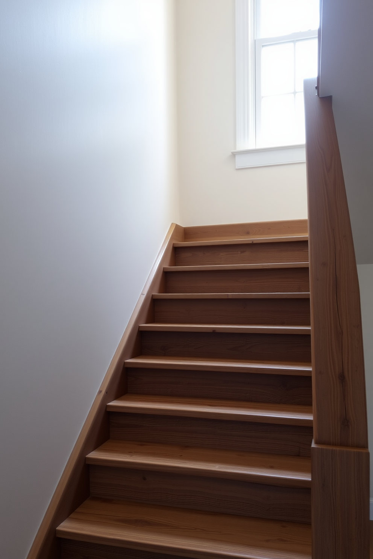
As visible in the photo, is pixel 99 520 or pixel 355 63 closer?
pixel 355 63

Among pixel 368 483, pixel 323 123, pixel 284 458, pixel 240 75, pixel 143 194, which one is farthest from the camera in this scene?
pixel 240 75

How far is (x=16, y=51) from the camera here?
4.17 feet

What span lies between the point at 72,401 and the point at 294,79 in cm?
310

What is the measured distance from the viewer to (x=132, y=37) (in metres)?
2.36

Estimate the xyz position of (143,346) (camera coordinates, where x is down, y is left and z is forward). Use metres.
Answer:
(0.35, 0.22, 2.20)

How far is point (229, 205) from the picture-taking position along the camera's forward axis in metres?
3.31

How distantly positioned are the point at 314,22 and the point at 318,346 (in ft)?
11.4

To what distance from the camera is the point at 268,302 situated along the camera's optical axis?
216cm

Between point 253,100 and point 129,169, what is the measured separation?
172cm

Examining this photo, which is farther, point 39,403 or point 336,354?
point 39,403

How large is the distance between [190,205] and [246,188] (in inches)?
18.3

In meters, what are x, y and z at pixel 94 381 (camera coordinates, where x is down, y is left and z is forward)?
(0.42, 0.38, 1.73)

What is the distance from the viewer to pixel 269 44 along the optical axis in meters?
3.48

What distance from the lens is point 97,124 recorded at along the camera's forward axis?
186 cm

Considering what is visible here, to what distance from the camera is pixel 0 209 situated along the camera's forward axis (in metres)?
1.18

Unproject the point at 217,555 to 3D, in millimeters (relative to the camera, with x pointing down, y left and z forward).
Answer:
(805, -90, 1230)

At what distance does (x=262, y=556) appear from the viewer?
1.21 m

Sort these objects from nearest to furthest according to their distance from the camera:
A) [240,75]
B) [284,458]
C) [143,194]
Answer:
[284,458]
[143,194]
[240,75]

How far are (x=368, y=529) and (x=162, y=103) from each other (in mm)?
2855

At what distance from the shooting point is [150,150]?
8.71ft

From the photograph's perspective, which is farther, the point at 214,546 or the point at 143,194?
the point at 143,194

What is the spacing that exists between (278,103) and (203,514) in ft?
10.2
